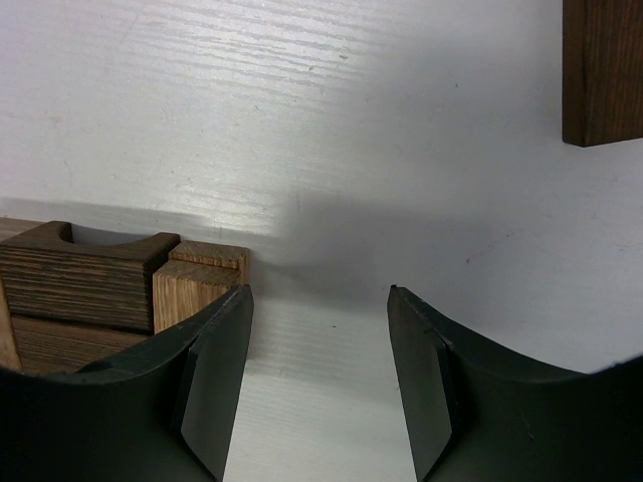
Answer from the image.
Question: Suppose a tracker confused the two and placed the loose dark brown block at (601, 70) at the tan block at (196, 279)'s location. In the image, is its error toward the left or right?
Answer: left

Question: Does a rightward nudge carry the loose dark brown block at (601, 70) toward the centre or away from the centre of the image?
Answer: away from the centre

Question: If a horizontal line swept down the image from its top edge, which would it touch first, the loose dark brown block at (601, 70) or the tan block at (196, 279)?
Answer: the loose dark brown block

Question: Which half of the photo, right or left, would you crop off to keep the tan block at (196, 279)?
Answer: right

